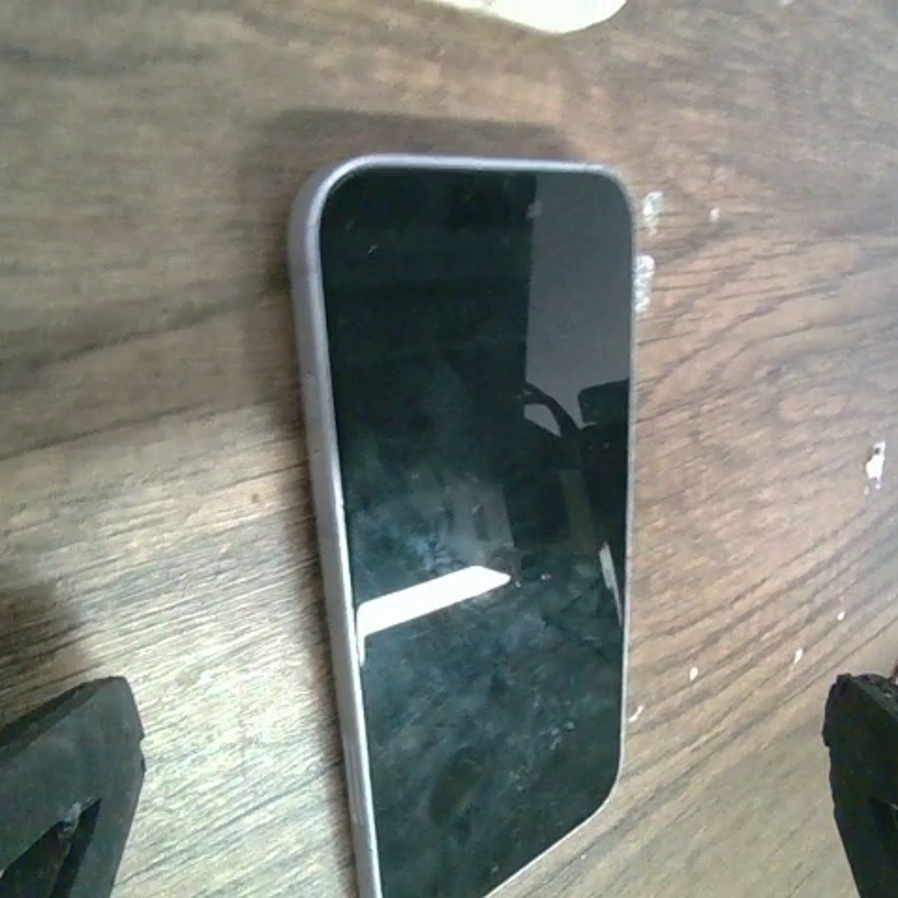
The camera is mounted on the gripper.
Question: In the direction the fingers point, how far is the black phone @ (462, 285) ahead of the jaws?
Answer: Around 5 centimeters to go.

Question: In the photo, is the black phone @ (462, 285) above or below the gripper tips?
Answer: The black phone @ (462, 285) appears above the gripper tips in the photo.

